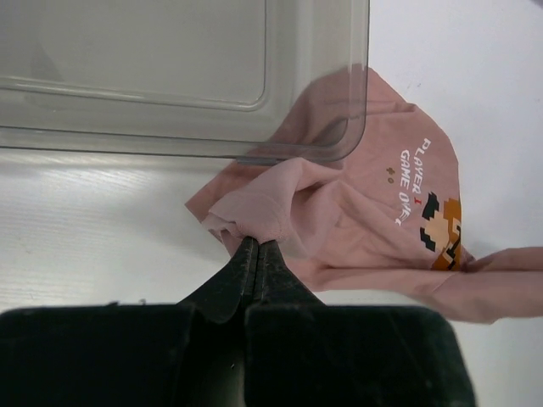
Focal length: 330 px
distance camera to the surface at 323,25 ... 0.379 m.
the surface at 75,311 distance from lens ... 0.034 m.
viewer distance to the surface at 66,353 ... 0.031 m.
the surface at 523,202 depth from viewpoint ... 0.526 m.
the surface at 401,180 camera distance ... 0.393 m.
